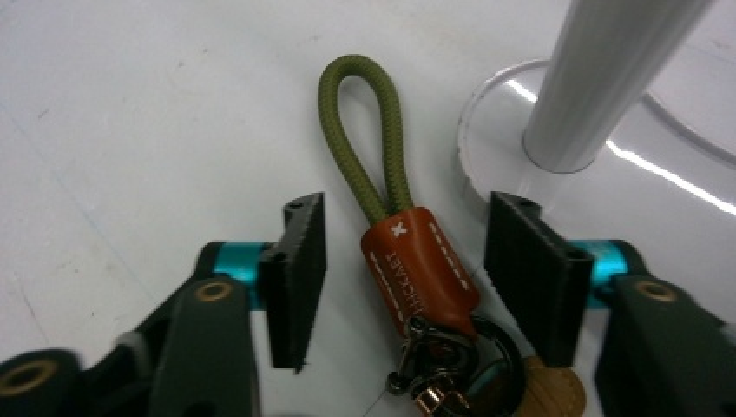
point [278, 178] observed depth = 13.6cm.
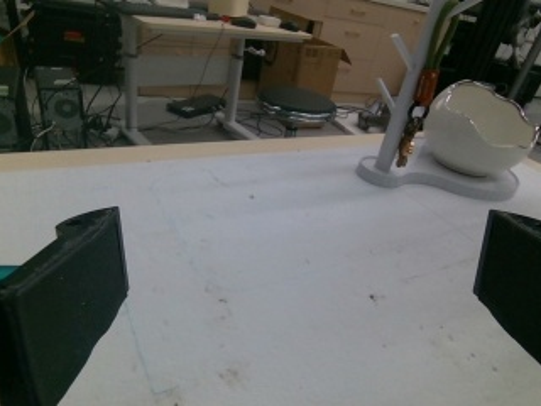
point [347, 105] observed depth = 312.2cm.
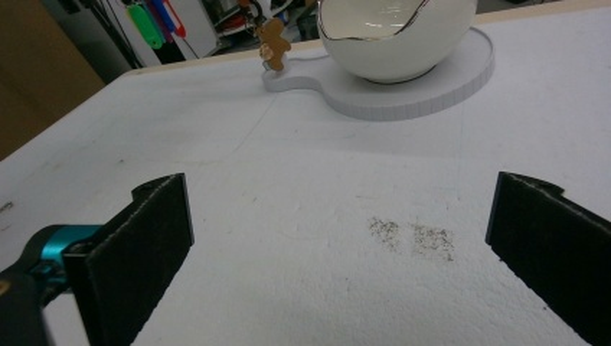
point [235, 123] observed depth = 35.7cm.
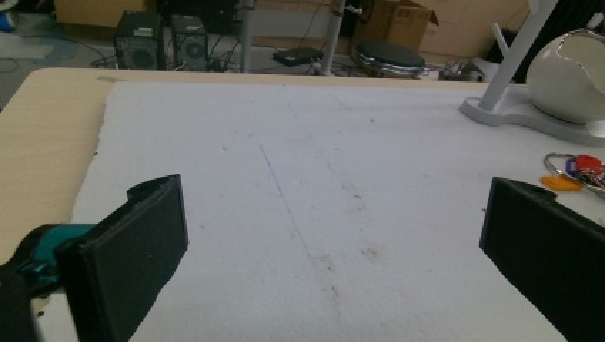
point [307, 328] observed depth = 16.2cm.
